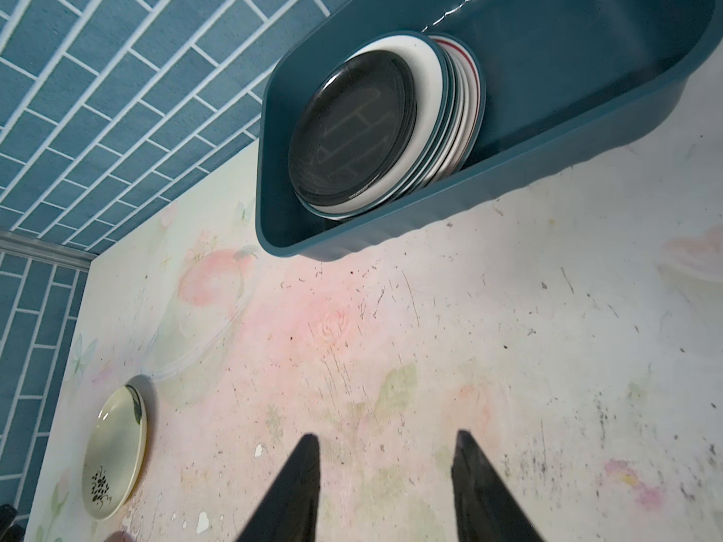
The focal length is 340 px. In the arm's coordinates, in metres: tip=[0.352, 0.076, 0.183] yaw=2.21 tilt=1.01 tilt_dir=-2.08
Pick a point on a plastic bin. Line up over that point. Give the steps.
Plastic bin: pixel (567, 47)
Spot straight below the gripper: (515, 429)
Error right in the image: about 0.088 m
Error up in the image: about 0.271 m
Image right, in the arm's axes = (cos(yaw), sin(yaw)) = (cos(2.21), sin(2.21)) = (-0.597, 0.803)
Image up, in the arm's axes = (-sin(yaw), cos(yaw)) = (-0.803, -0.597)
Move = error right * image right + error up * image up = 0.088 * (-0.597, 0.803) + 0.271 * (-0.803, -0.597) = (-0.270, -0.091) m
New position = tip + move = (0.352, 0.076) + (-0.270, -0.091) = (0.082, -0.015) m
Length of the move = sqrt((-0.270)^2 + (-0.091)^2) = 0.285 m
Lined up already (within 0.02 m)? 0.285 >= 0.02, so no
